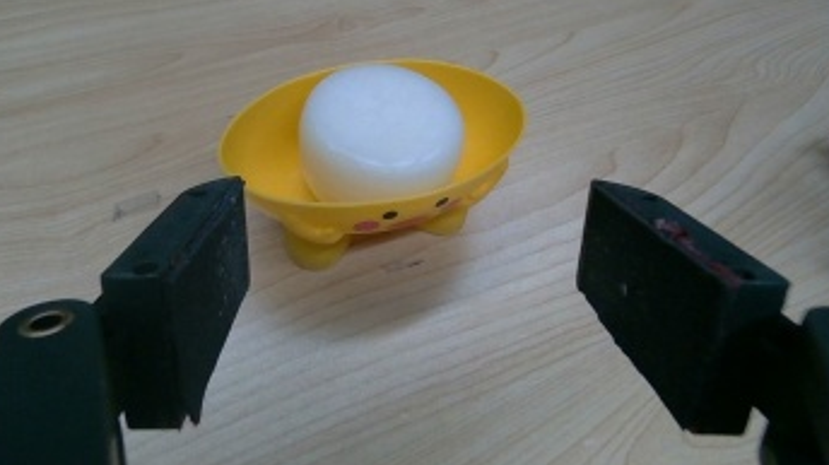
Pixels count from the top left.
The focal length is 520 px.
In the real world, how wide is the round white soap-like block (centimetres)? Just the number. 6.3
